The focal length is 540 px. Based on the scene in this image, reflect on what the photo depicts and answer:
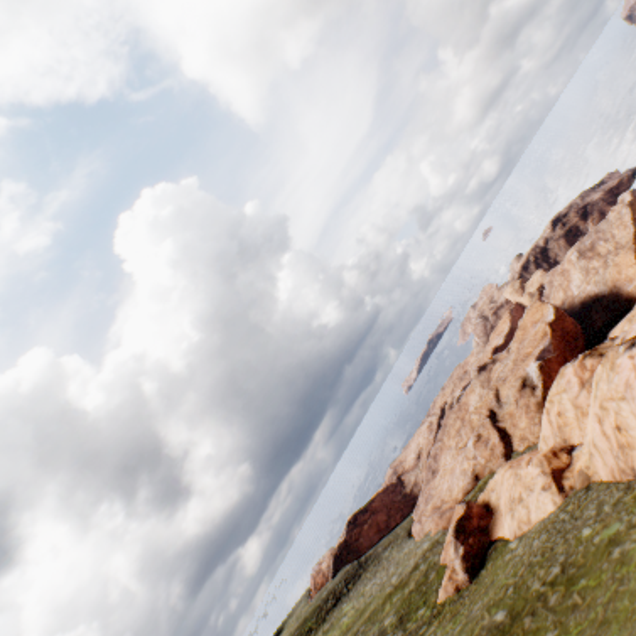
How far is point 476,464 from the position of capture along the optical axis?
239 ft

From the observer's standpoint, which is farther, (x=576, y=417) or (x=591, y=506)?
(x=576, y=417)

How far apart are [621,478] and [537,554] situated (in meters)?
7.42

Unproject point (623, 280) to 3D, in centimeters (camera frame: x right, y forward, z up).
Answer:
(4508, 7654, 590)

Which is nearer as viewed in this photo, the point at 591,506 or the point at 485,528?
the point at 591,506

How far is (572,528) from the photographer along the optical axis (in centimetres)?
3596

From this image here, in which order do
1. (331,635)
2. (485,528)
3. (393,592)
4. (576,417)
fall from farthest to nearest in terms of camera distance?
(331,635) > (393,592) > (485,528) > (576,417)

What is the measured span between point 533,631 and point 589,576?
13.3 ft

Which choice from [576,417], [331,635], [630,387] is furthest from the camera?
[331,635]

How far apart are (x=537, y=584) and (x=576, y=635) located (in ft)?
24.0

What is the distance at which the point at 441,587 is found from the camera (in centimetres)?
5079

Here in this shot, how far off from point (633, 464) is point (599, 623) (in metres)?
12.3

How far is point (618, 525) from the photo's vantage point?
103 feet

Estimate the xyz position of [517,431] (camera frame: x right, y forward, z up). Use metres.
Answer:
(25.06, 68.42, -13.36)

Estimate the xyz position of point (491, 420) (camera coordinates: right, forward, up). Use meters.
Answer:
(23.72, 74.04, -13.10)

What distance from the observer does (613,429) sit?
35.5 metres

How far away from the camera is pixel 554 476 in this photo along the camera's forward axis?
43508 mm

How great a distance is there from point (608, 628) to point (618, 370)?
16369 mm

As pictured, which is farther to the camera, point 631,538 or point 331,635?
point 331,635

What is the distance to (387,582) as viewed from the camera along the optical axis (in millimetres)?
68786

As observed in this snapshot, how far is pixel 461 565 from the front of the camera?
4846 cm

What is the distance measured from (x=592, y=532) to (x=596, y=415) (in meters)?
7.35

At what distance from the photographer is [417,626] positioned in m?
48.2
